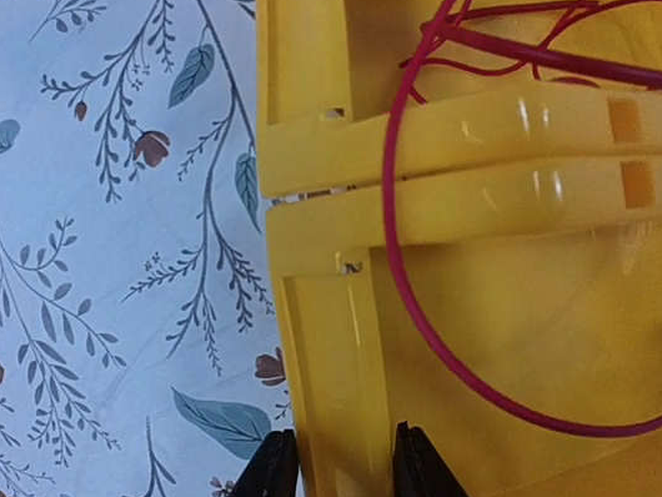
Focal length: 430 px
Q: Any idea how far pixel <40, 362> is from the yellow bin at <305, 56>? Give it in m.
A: approx. 0.130 m
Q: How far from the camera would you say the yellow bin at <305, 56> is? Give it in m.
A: approx. 0.084 m
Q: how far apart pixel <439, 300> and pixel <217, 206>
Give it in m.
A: approx. 0.072 m
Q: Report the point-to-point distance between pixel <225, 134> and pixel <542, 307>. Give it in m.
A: approx. 0.117 m
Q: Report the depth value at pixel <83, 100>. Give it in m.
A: approx. 0.119 m
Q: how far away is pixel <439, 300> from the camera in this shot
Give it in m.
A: approx. 0.127 m
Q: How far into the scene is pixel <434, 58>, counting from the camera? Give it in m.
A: approx. 0.124 m
